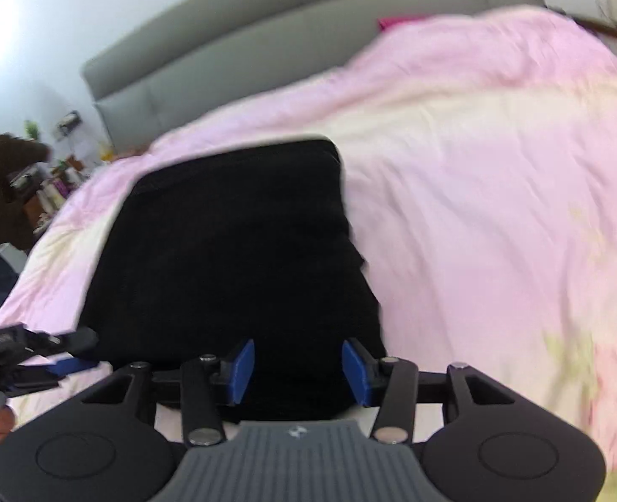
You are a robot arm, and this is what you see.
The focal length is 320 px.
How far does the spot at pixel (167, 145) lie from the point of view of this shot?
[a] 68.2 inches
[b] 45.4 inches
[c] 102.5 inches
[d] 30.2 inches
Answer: [d] 30.2 inches
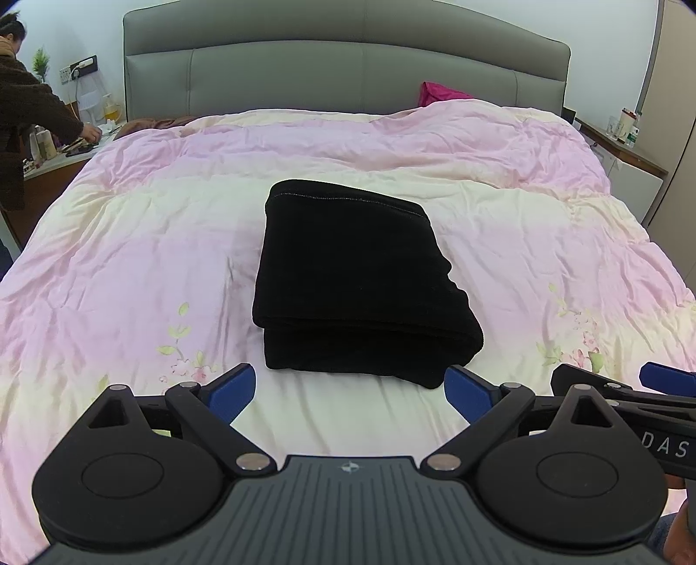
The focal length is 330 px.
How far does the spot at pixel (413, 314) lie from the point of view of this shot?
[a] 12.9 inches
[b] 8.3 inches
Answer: [a] 12.9 inches
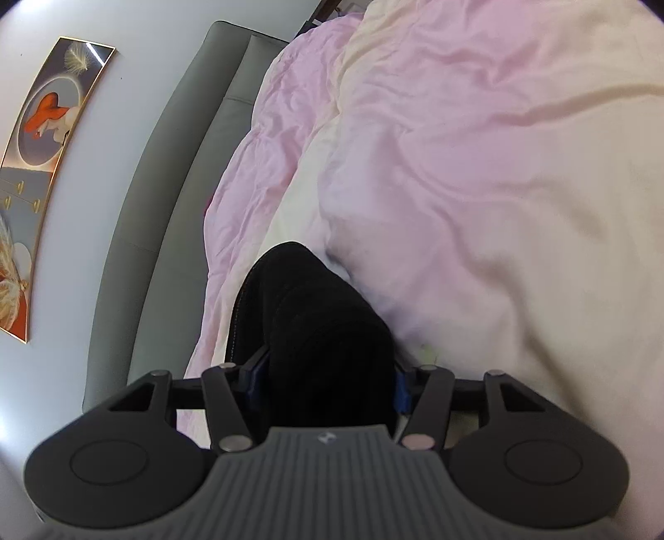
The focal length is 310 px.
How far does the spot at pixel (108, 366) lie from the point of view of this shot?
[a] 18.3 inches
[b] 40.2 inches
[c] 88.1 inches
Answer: [b] 40.2 inches
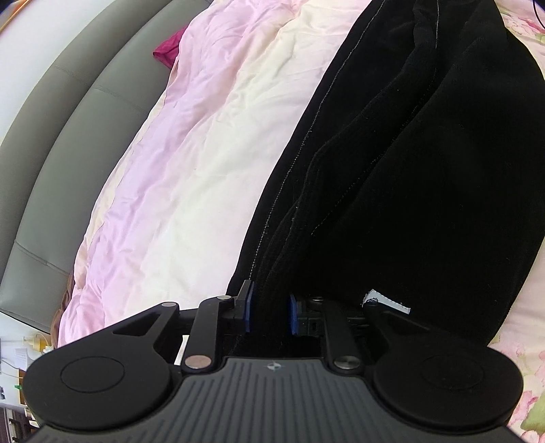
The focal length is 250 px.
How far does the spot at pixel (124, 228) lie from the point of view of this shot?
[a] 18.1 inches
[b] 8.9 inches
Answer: [a] 18.1 inches
